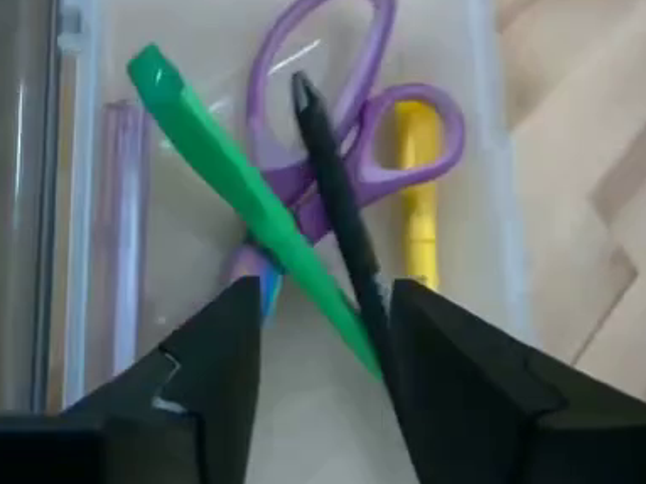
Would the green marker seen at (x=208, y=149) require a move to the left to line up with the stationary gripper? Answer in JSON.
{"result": false}
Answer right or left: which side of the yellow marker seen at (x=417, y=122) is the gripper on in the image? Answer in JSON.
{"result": "left"}
